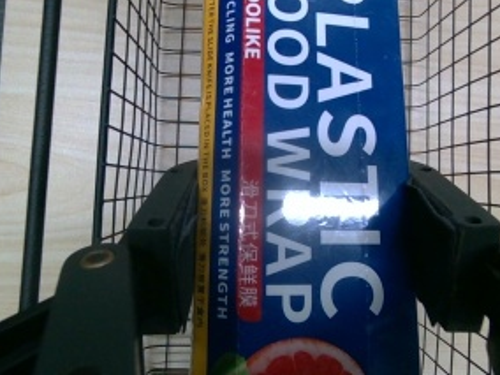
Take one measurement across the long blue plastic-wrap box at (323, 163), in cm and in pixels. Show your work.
True size ≈ 4.0 cm
Edge pixels: (213, 163), (407, 163)
Size in pixels = 407 − 213 = 194 px
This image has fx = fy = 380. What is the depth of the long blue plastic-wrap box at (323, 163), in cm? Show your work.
Distance = focal length × true size / size in pixels = 380 × 4.0 / 194 = 7.8 cm
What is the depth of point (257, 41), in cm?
8.1
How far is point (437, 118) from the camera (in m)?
0.212
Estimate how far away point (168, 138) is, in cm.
20.4
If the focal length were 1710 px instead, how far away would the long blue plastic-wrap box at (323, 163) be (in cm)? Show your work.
Distance = focal length × true size / size in pixels = 1710 × 4.0 / 194 = 35.3 cm
